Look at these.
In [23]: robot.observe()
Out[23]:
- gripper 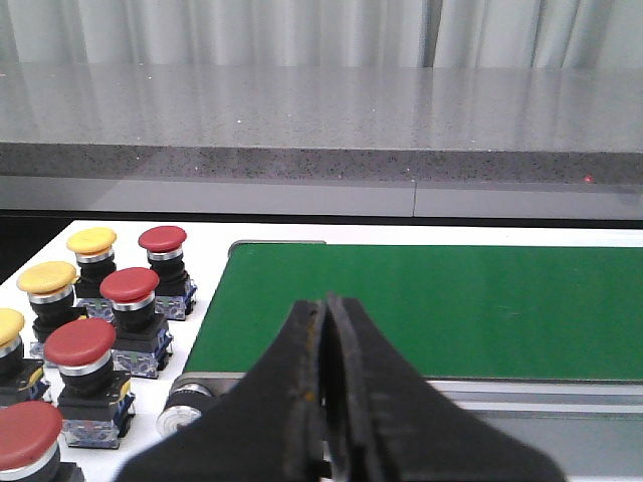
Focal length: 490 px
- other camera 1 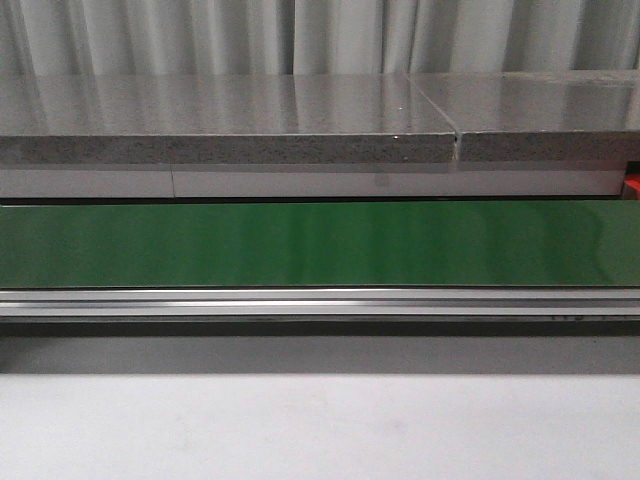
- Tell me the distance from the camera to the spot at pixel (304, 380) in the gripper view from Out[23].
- 81 millimetres.
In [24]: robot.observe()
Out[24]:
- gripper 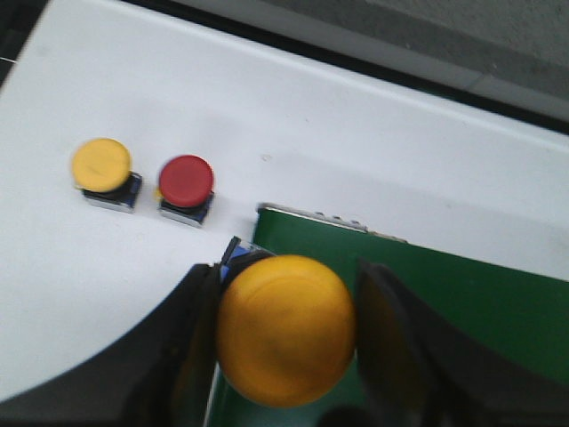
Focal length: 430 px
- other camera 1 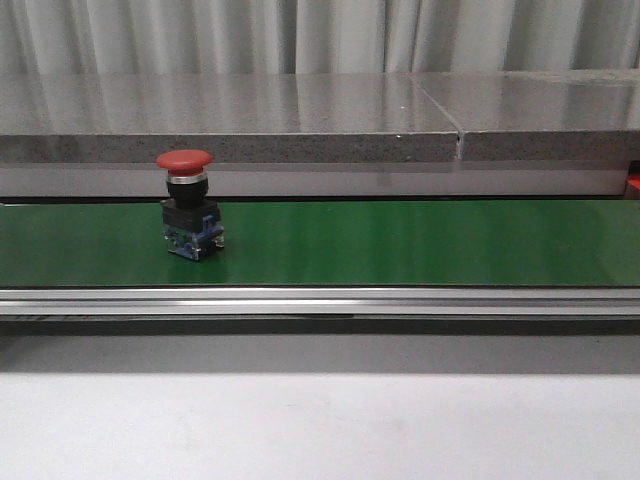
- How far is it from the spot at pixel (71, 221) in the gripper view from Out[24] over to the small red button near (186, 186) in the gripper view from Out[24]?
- 116 millimetres.
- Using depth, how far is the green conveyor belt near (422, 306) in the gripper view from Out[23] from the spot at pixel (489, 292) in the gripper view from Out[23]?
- 52 millimetres.
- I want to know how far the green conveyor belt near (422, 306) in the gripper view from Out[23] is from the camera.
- 327 millimetres.
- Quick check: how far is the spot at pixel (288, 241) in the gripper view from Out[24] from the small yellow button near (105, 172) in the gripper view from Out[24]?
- 130 millimetres.
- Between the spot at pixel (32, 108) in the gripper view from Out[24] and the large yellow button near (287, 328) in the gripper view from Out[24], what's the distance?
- 347 millimetres.
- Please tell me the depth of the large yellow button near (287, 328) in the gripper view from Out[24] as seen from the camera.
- 109 millimetres.
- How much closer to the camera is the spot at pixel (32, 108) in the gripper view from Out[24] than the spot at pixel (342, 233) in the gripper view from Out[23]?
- 206 millimetres.
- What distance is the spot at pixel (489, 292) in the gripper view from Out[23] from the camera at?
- 341 millimetres.
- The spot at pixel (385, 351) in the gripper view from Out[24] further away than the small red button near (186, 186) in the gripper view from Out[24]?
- No.
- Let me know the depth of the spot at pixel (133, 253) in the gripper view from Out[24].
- 347 millimetres.
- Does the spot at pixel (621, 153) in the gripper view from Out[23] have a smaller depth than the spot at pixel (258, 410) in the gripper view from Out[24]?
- No.
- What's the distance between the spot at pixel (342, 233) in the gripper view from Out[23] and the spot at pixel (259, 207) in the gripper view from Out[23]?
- 108 millimetres.
